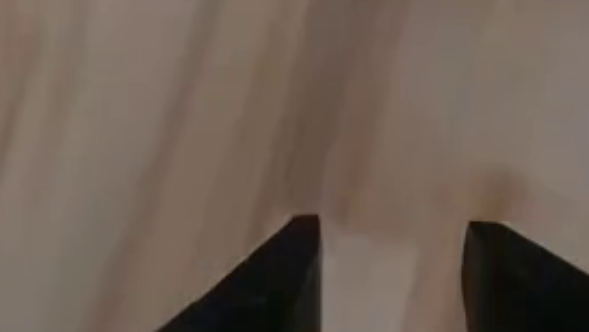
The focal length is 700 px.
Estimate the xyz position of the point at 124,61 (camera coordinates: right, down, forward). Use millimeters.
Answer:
(-44, -28, 187)

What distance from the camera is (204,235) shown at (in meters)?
0.191

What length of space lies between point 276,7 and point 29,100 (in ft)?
0.227

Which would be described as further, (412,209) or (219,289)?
(412,209)

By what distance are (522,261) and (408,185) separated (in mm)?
104

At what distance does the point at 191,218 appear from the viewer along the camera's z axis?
0.626ft

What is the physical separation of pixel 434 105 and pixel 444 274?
46 mm

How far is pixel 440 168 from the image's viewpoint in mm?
189

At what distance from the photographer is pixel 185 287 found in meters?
0.193

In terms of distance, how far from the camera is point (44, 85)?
18.8 cm

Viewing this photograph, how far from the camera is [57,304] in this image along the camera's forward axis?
19.4 cm

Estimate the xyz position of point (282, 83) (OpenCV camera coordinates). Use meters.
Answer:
(-0.003, -0.022, 0.187)

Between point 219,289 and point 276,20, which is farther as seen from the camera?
point 276,20

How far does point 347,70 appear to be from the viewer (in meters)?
0.186

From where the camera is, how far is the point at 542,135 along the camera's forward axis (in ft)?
0.615

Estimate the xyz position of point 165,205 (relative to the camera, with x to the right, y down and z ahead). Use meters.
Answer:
(-0.034, 0.010, 0.191)

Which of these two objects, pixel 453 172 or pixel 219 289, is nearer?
pixel 219 289

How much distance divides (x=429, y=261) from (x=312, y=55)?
0.064 m

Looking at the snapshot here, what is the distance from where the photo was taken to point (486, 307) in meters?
0.092

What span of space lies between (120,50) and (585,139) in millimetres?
128

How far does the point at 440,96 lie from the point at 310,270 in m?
0.110
